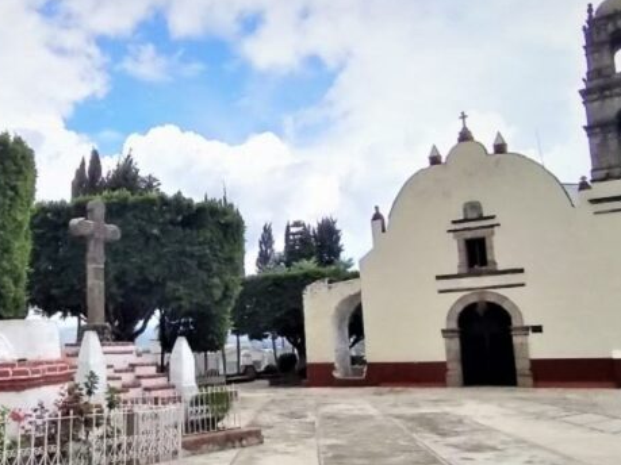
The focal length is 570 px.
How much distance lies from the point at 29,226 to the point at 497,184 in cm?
1689

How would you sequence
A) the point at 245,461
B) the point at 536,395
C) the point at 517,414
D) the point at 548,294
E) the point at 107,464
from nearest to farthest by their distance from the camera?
the point at 107,464 → the point at 245,461 → the point at 517,414 → the point at 536,395 → the point at 548,294

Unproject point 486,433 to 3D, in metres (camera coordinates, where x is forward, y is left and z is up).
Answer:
(10.75, -3.00, -3.62)

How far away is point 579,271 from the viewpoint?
21.5 metres

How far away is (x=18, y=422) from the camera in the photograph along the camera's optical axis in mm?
4749

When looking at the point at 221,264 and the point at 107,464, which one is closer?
the point at 107,464

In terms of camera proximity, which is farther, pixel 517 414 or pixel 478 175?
pixel 478 175

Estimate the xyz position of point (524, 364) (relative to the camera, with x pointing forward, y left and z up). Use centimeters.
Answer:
(2128, -709, -465)

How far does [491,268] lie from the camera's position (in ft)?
73.6

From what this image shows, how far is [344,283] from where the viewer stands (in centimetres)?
2469

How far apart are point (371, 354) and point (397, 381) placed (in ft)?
4.50

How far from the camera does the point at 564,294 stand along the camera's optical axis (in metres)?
21.5

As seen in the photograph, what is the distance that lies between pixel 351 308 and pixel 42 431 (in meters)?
20.3

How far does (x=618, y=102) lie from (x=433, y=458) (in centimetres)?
1830

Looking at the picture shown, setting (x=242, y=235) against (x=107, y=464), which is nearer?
(x=107, y=464)

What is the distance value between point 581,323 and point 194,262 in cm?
1313

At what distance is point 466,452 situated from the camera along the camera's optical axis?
29.1ft

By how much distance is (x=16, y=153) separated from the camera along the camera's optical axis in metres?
12.9

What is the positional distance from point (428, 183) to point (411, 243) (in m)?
2.48

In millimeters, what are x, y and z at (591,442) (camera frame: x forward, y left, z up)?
(9771, -4260, -3342)

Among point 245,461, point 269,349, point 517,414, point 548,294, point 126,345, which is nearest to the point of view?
point 245,461

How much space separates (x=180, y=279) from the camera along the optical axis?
1771cm

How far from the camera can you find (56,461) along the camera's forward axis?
176 inches
